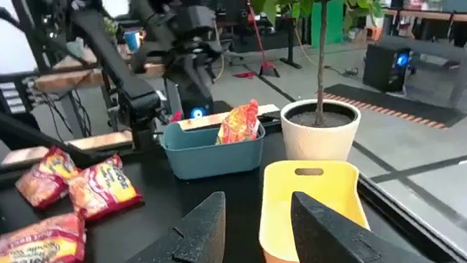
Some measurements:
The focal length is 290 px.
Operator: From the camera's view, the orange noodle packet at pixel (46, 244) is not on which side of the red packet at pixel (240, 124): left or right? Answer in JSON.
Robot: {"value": "right"}
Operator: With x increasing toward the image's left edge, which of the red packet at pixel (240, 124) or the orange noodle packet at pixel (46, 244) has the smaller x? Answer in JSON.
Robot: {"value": "the red packet"}
